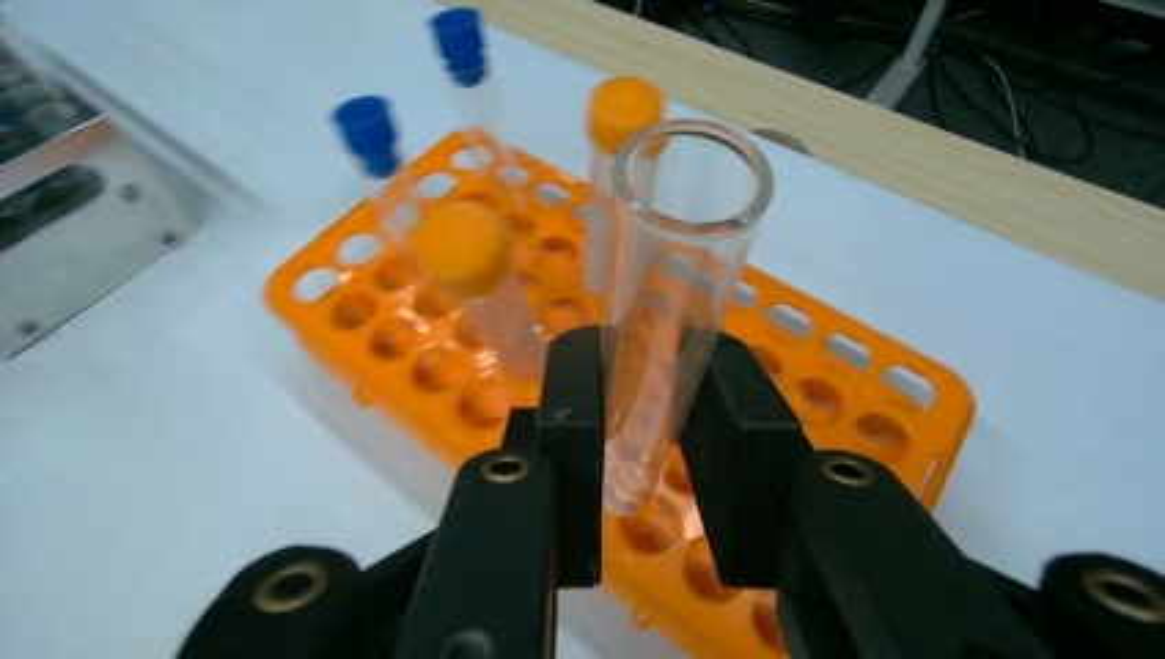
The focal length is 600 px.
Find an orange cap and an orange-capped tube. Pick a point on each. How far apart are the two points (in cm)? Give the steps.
Orange cap: at (625, 100), depth ~ 15.9 cm
Orange-capped tube: at (460, 240), depth ~ 13.3 cm
Difference across the image ~ 5.6 cm
Depth difference = 15.9 - 13.3 = 2.6 cm
Total distance = sqrt(difference across the image**2 + depth difference**2) = sqrt(5.6**2 + 2.6**2) = 6.2 cm
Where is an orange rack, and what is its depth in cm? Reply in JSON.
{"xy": [883, 405], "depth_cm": 19.9}
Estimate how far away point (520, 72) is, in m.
0.39
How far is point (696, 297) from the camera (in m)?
0.07
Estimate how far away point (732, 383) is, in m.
0.08
